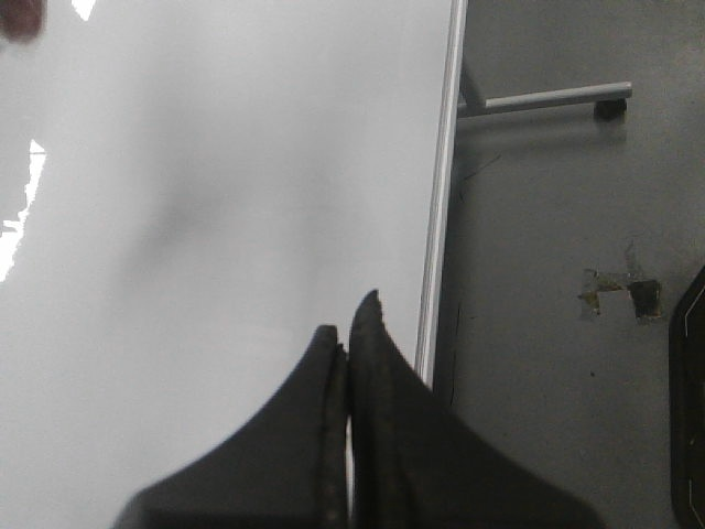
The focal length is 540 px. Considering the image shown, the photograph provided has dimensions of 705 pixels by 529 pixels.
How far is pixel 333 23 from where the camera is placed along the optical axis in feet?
1.424

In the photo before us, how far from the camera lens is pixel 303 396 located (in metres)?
0.091

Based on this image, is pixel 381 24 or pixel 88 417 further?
pixel 381 24

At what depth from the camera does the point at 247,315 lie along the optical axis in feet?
1.175

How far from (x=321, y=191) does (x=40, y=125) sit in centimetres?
18.2

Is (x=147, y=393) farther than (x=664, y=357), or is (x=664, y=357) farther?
(x=664, y=357)

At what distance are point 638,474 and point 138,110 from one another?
3.171ft

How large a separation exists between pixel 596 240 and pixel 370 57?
2.703 feet

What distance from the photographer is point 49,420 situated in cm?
29.3

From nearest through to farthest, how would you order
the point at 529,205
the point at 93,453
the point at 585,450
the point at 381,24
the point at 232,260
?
the point at 93,453, the point at 232,260, the point at 381,24, the point at 585,450, the point at 529,205

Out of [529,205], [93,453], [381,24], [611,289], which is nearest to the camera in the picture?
[93,453]

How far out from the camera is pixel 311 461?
6.7 cm

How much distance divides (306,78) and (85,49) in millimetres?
150

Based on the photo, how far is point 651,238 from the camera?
1.058m

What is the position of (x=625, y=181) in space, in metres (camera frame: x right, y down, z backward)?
(0.558, -0.121, -1.117)

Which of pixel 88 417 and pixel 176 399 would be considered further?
pixel 176 399

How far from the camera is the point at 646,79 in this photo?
1175mm

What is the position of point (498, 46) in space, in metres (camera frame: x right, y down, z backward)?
(0.361, -0.481, -1.353)

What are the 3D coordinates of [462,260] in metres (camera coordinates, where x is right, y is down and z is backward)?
(0.241, 0.046, -1.199)

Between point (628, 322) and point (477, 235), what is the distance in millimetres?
344

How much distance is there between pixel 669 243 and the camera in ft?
3.416

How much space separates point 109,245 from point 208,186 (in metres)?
0.072

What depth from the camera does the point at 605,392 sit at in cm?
98.7
